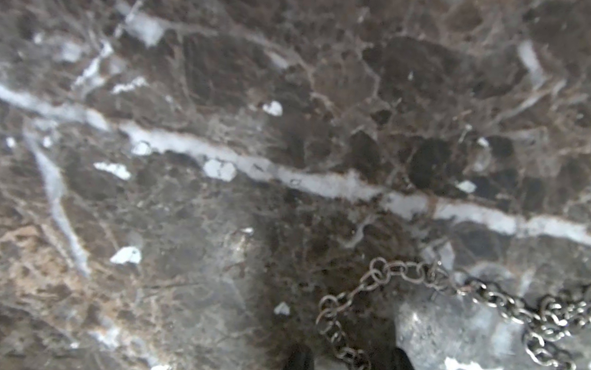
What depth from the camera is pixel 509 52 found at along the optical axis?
0.07 m

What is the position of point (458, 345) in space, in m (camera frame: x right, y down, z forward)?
(0.050, 0.046, 0.090)

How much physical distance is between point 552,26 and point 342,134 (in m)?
0.06

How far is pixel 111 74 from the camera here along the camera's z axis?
87mm

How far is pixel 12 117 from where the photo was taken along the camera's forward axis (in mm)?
94

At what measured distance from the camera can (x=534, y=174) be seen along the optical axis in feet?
0.25

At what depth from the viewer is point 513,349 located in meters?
0.09

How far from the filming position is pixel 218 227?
9.2 centimetres

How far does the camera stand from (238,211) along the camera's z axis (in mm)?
91

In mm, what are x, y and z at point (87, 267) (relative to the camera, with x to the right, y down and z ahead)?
(-57, 22, 101)

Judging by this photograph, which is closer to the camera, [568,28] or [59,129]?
[568,28]

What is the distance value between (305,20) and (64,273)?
0.308ft

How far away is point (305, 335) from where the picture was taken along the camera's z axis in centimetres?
9.6

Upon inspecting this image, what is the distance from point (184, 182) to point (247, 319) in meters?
0.04

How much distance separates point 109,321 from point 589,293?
142 mm

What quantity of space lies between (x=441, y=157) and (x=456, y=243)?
0.02 metres

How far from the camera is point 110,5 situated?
84 mm

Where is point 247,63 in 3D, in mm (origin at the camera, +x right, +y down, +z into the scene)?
(-11, -28, 82)

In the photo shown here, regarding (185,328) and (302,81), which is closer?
(302,81)

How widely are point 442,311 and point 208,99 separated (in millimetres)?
86
